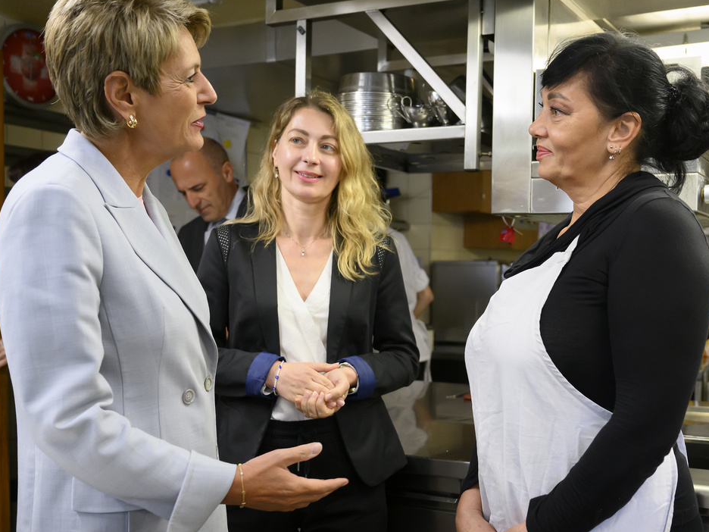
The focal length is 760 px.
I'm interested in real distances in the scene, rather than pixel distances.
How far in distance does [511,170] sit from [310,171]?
1.96ft

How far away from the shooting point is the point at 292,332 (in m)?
1.77

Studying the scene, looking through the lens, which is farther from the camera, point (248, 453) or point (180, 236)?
point (180, 236)

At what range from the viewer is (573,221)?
1.31 meters

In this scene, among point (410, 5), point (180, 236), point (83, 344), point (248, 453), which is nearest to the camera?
point (83, 344)

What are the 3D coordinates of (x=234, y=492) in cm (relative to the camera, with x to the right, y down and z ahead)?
(-17, 32, 107)

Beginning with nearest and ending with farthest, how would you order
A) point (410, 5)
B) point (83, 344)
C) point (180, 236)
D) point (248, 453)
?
point (83, 344)
point (248, 453)
point (410, 5)
point (180, 236)

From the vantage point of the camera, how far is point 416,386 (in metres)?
3.00

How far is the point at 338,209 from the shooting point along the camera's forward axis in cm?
192

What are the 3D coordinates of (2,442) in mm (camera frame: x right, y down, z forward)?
(-1296, 653, 2851)

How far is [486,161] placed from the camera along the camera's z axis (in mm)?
2313

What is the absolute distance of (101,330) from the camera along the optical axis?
1.01m

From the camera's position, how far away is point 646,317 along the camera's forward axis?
3.55ft

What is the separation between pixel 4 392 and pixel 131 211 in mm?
2071

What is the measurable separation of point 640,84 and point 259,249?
0.95m

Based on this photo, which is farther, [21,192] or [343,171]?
[343,171]

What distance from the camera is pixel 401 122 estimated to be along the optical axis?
90.8 inches

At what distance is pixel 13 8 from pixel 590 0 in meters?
3.02

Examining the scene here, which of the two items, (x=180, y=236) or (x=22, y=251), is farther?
(x=180, y=236)

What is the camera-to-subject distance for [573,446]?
118cm

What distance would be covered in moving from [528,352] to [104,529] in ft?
2.23

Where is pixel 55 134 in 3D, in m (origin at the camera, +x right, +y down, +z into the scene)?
(-1.67, -0.73, 4.35)

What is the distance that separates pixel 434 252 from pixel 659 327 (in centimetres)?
511
